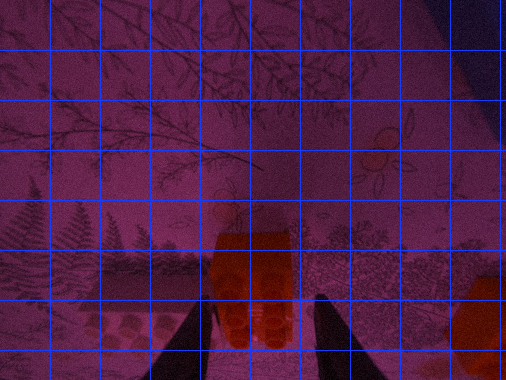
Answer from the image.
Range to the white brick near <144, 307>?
Estimated at 103 mm.

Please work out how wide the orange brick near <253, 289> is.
It measures about 30 mm.

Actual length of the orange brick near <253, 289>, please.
It comes to about 46 mm.

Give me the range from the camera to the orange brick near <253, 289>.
About 89 mm from the camera.

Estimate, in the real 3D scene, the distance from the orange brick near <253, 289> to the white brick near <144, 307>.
53 mm

